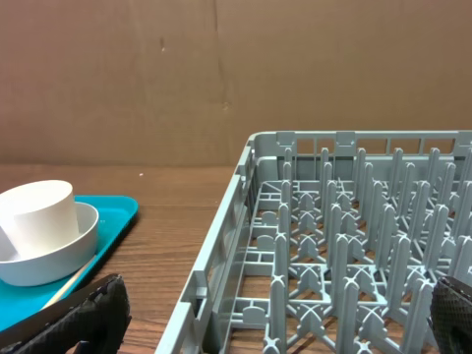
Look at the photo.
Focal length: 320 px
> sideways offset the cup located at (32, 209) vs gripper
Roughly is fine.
Roughly 0.26 meters left for the cup located at (32, 209).
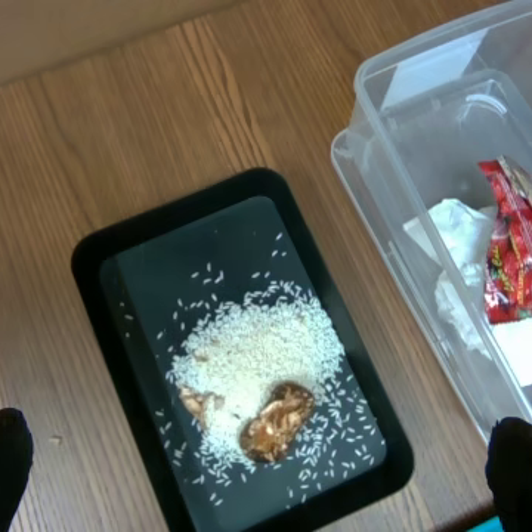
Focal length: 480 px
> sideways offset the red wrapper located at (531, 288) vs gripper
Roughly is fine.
Roughly 0.20 meters right for the red wrapper located at (531, 288).
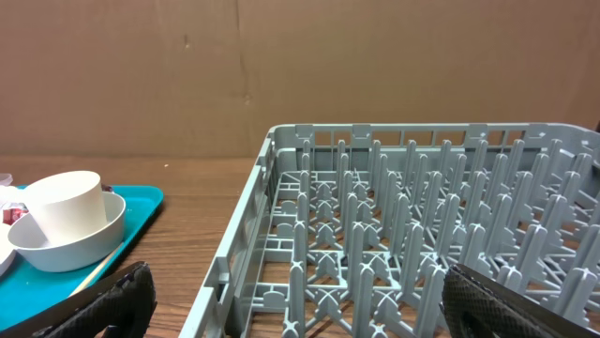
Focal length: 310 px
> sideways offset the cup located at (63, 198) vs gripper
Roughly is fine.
Roughly 0.26 meters left for the cup located at (63, 198).
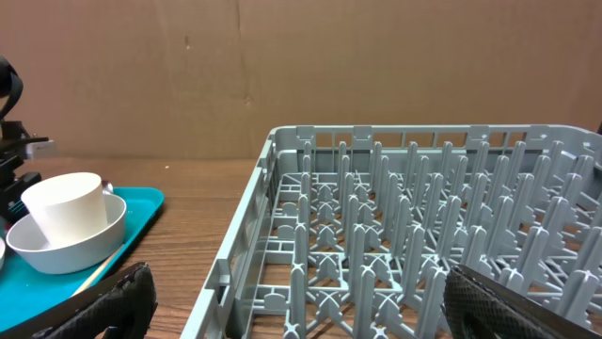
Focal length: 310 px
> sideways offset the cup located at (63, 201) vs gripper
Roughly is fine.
Roughly 0.26 meters left for the cup located at (63, 201).
